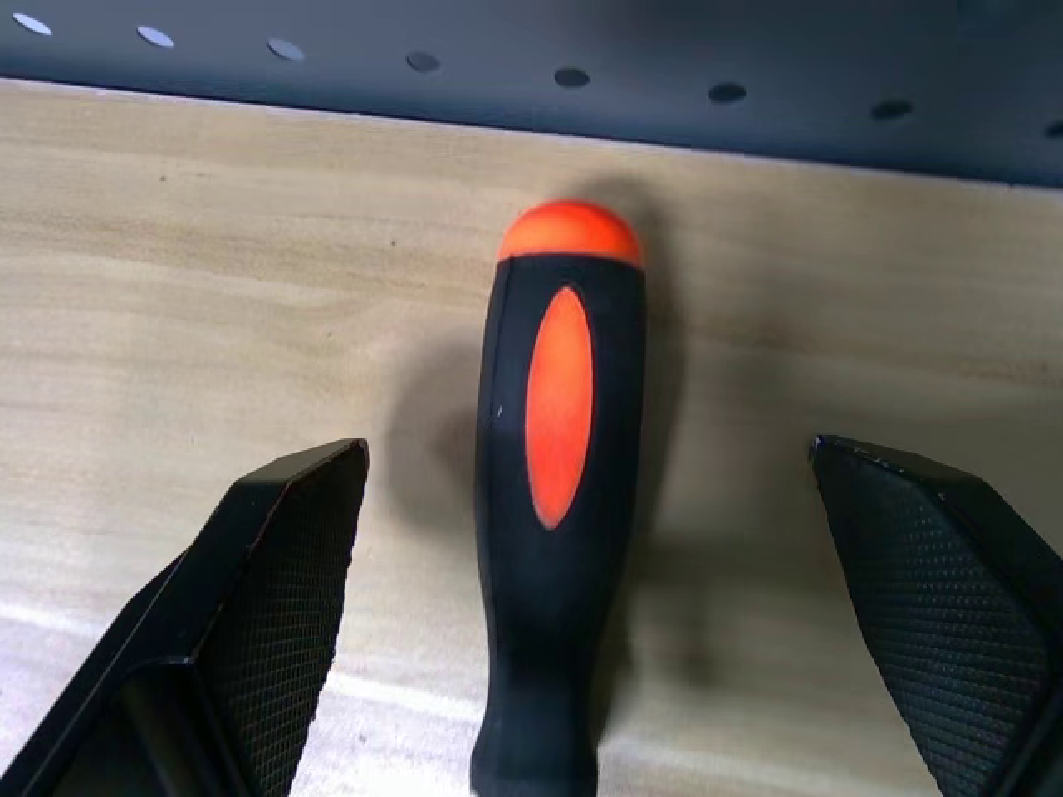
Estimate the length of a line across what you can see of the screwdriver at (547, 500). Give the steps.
Physical span ~ 2.4 cm
Edges: (475, 495), (634, 506)
Span in pixels = sqrt((634 - 475)**2 + (506 - 495)**2) = 159 px
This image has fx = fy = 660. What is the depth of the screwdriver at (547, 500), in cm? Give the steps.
Distance = focal length * physical span / span in pixels = 660 * 2.4 / 159 = 10.0 cm
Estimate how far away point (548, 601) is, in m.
0.094
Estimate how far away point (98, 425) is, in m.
0.125
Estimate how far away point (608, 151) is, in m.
0.121
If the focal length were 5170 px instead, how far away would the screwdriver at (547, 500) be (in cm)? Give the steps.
Distance = focal length * physical span / span in pixels = 5170 * 2.4 / 159 = 78.0 cm
